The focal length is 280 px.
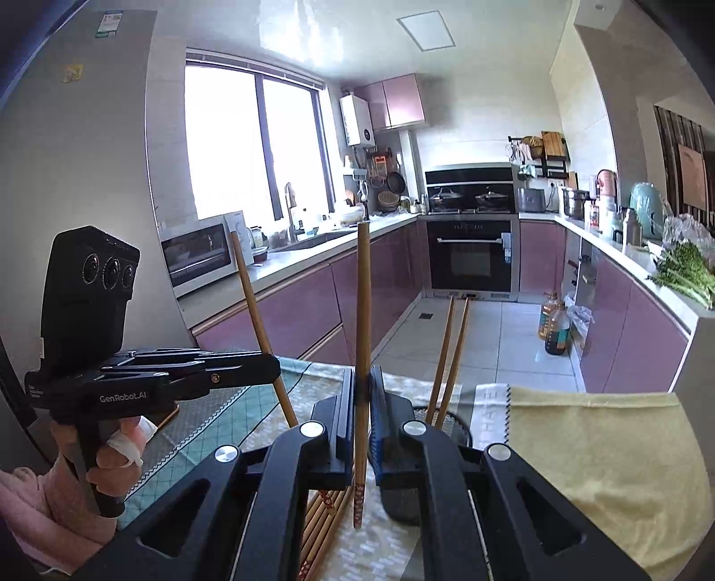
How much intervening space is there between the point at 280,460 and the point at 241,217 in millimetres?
1149

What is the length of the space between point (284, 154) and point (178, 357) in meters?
2.126

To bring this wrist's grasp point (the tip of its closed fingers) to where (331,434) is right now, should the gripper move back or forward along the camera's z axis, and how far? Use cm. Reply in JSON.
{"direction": "back", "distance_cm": 5.0}

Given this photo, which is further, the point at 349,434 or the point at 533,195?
the point at 533,195

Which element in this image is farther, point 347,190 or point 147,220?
point 347,190

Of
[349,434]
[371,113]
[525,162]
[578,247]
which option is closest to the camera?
[349,434]

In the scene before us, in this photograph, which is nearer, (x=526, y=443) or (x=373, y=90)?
(x=526, y=443)

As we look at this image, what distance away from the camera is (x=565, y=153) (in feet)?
5.719

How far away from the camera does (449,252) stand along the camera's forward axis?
230.9 centimetres

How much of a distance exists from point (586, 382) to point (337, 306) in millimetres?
1353

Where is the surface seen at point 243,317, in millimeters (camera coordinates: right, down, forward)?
(-375, 27, 833)

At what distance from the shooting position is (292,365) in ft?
1.657

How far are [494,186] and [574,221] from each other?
0.973 m

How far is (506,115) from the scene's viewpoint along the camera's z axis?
1.906 metres

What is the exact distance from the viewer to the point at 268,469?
6.0 cm

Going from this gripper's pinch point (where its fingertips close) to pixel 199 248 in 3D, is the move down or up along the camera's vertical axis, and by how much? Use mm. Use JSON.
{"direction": "up", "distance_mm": 259}

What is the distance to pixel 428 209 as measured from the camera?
8.477ft

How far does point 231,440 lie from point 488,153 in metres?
2.926

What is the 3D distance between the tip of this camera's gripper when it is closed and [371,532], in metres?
0.198

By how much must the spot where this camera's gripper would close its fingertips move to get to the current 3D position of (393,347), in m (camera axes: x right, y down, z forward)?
(0.239, 0.229, 1.757)

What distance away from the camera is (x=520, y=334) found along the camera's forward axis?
173.2 cm

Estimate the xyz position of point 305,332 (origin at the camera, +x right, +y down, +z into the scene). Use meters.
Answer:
(-0.222, 0.098, 1.124)

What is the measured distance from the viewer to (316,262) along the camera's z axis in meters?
1.164

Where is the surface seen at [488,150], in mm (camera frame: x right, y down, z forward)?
(1281, -1574, 2168)

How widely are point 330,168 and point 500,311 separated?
77.25 inches

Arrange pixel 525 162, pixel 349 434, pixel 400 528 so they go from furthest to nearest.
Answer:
pixel 525 162
pixel 400 528
pixel 349 434

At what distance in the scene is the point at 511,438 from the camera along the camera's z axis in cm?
27.3
